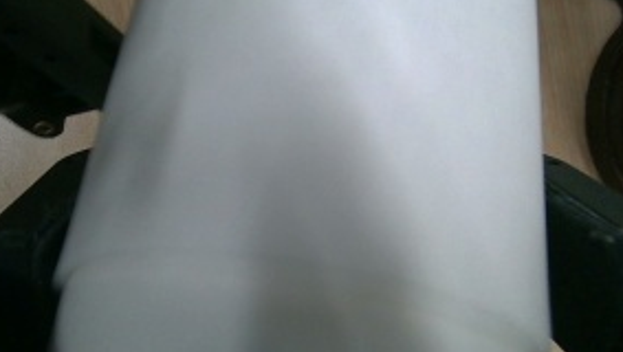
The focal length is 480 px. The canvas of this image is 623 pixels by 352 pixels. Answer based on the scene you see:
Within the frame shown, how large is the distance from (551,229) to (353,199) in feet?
0.13

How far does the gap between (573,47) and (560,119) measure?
32 millimetres

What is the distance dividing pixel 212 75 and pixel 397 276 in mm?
32

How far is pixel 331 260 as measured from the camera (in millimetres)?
55

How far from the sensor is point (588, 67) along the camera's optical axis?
0.21 metres

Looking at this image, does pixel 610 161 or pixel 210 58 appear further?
pixel 610 161

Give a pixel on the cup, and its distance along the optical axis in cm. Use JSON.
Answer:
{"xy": [324, 78], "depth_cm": 5.7}

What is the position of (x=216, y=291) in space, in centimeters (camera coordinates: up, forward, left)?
(-1.3, 5.4, 1.1)

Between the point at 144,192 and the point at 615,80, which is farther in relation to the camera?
the point at 615,80

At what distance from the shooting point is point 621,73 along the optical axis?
204mm

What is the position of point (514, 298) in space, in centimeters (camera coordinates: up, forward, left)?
(-1.5, 6.2, -2.4)

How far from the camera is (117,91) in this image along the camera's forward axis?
0.07 metres

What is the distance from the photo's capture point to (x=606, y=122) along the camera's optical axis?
20.5 centimetres

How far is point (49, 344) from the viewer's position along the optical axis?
6.5cm

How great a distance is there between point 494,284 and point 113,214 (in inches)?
1.88

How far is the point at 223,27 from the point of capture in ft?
0.20

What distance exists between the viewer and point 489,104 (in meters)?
0.06
